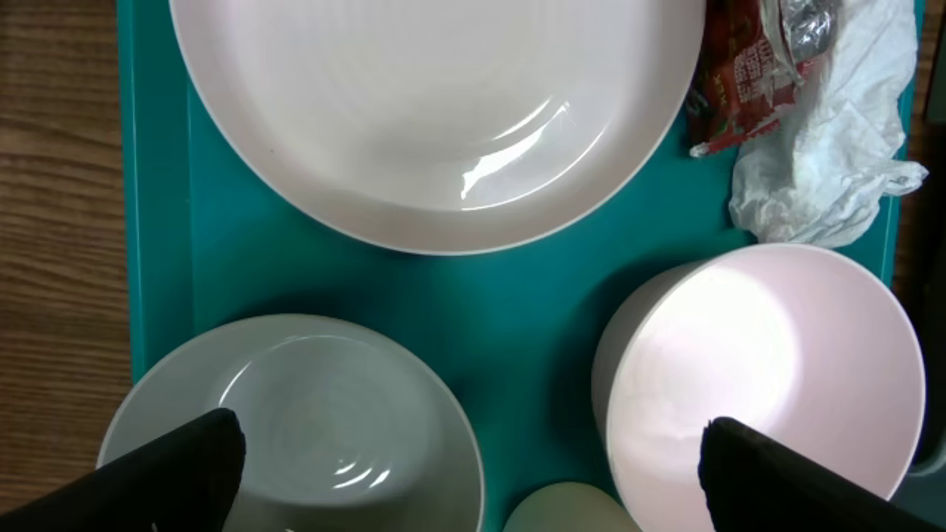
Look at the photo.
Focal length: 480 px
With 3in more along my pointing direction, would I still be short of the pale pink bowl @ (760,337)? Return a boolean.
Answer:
True
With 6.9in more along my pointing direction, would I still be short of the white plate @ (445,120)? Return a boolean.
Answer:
False
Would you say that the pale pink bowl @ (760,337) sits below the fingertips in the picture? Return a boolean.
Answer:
False.
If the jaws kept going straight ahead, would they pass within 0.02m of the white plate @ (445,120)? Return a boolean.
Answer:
False
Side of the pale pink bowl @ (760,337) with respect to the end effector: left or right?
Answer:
Right.
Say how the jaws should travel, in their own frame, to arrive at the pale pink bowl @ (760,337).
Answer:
Right: 5.0in, down: 1.9in, forward: 4.1in.
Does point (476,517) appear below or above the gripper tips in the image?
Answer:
Below.
